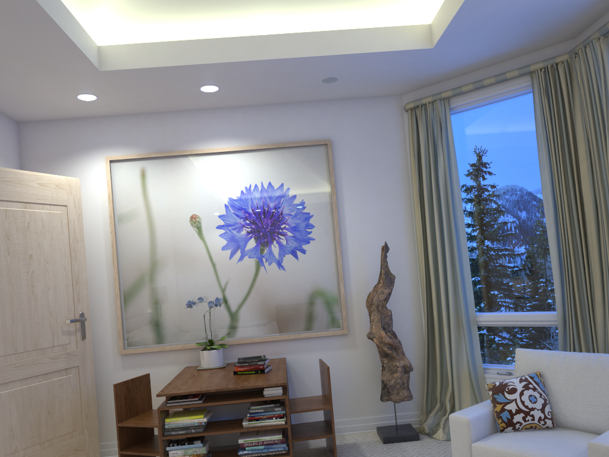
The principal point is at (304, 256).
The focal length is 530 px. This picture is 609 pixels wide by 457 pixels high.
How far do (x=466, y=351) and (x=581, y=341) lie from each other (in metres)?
0.74

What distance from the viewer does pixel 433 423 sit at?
3734 mm

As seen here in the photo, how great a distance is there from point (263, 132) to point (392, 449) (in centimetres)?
243

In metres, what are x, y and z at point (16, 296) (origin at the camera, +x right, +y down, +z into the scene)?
(-1.78, 0.25, 3.26)

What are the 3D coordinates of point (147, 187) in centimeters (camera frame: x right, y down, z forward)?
(-117, -51, 391)

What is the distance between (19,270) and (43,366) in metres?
0.63

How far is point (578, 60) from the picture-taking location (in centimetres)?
309

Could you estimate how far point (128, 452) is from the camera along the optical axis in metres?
3.32

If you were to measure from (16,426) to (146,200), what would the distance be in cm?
171

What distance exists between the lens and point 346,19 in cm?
324

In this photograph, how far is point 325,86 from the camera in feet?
12.1

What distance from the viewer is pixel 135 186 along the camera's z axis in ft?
12.8

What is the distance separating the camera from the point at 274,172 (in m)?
3.95

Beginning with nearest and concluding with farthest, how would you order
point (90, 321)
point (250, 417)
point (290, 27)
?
1. point (250, 417)
2. point (290, 27)
3. point (90, 321)

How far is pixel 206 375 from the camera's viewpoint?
11.3 feet

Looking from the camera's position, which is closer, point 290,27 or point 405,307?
point 290,27

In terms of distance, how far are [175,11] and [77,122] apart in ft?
4.31

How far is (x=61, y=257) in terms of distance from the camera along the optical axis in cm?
357

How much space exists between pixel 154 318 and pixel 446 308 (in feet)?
6.96

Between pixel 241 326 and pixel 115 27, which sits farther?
pixel 241 326

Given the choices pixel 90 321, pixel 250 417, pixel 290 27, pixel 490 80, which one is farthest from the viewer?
pixel 90 321

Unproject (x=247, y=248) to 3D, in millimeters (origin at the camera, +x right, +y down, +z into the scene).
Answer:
(-423, -62, 3924)
